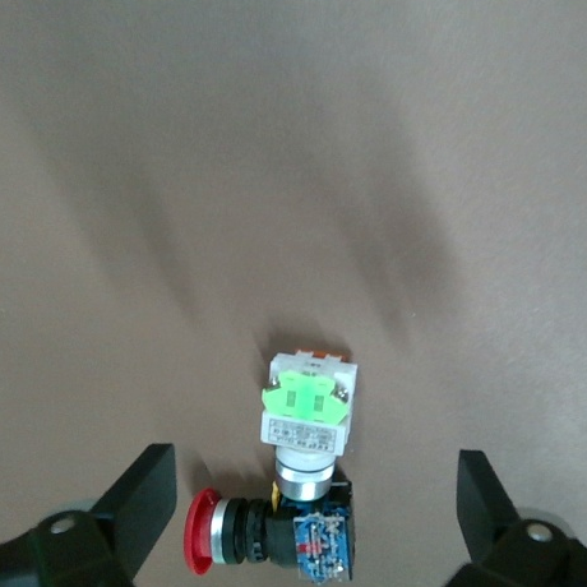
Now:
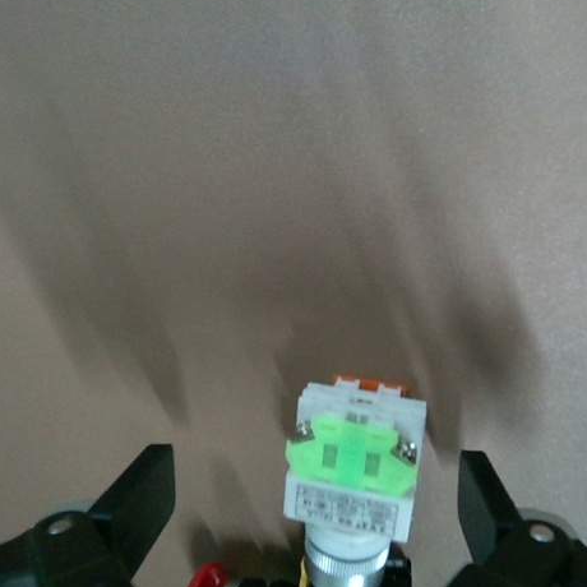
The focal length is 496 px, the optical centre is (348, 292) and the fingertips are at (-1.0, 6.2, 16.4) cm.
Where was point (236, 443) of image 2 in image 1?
[226, 398]
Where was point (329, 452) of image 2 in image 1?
[291, 396]
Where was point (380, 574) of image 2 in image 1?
[328, 484]
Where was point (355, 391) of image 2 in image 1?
[309, 358]
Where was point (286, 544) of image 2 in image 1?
[262, 473]
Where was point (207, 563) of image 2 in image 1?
[203, 489]
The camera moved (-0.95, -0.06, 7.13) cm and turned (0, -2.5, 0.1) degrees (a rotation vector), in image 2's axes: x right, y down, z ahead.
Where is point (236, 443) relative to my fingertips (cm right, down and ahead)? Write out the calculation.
In image 1: (226, 398)
Lens distortion: small
With the camera's turn undone = (226, 398) rotated by (0, 2.5, -0.1) degrees = (249, 397)
Shift in y = 397 − 443 = -46 px
Pixels from centre = 397 − 292 = 105 px
Depth = (focal length × move down − pixels from centre × move ahead) / shift = (496 × (-0.06) − 105 × 7.13) / (-46) = (-29.76 − 748.65) / (-46) = -778.41 / (-46) = 16.9 cm
Right of the camera = (x − centre x) × depth / focal length = (236 − 348) × 16.9 / 496 = -3.8 cm
Down from the camera = (y − centre y) × depth / focal length = (443 − 292) × 16.9 / 496 = 5.1 cm
From the fingertips = (right, down, depth) − fingertips = (-3.8, 5.1, 16.9) − (-1.0, 6.2, 16.4) = (-2.8, -1.1, 0.5) cm
Is that point where the fingertips would close? maybe
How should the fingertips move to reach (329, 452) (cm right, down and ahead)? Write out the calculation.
In image 1: (291, 396)
Lens distortion: small
With the camera's turn undone = (291, 396) rotated by (0, 2.5, -0.1) degrees = (313, 396)
Shift in y = 396 − 452 = -56 px
Pixels from centre = 396 − 292 = 104 px
Depth = (focal length × move down − pixels from centre × move ahead) / shift = (496 × (-0.06) − 104 × 7.13) / (-56) = (-29.76 − 741.52) / (-56) = -771.28 / (-56) = 13.8 cm
Right of the camera = (x − centre x) × depth / focal length = (329 − 348) × 13.8 / 496 = -0.5 cm
Down from the camera = (y − centre y) × depth / focal length = (452 − 292) × 13.8 / 496 = 4.5 cm
From the fingertips = (right, down, depth) − fingertips = (-0.5, 4.5, 13.8) − (-1.0, 6.2, 16.4) = (0.5, -1.7, -2.6) cm
Is that point where the fingertips would close? no
